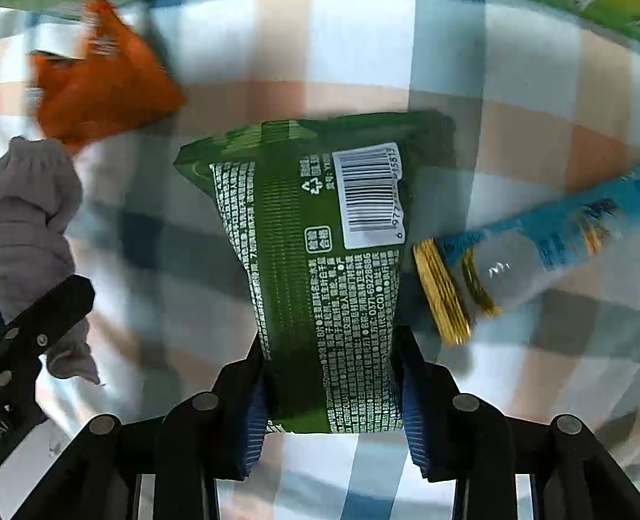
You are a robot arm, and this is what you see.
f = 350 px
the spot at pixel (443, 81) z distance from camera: 10.7 centimetres
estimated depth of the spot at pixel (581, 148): 9.9 centimetres
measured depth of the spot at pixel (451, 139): 11.2 centimetres
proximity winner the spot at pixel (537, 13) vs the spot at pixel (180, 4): the spot at pixel (537, 13)
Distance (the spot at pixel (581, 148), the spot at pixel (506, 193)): 3.7 centimetres
